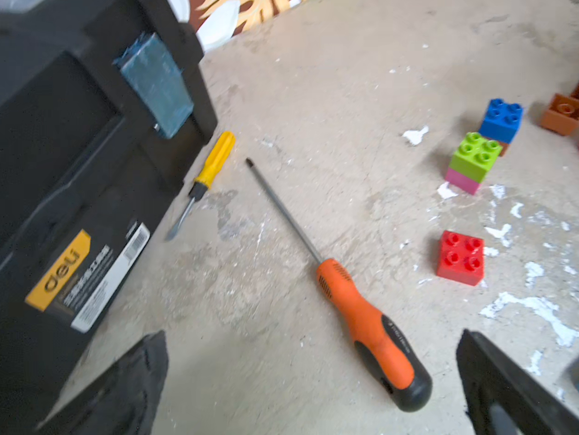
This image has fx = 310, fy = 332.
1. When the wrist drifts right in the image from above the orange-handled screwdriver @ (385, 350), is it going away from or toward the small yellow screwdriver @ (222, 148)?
away from
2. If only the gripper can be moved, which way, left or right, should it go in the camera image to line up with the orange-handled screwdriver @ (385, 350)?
right
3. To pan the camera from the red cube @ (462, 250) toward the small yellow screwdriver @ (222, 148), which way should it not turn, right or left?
right
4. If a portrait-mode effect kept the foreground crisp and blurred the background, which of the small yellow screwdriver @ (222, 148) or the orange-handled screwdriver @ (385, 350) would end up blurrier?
the small yellow screwdriver
